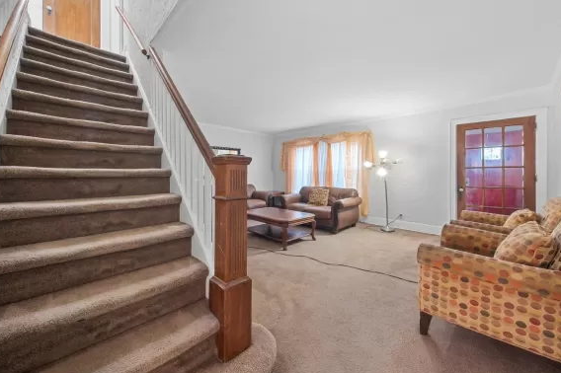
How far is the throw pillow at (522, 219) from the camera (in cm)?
226.2
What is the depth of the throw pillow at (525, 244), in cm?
133.3
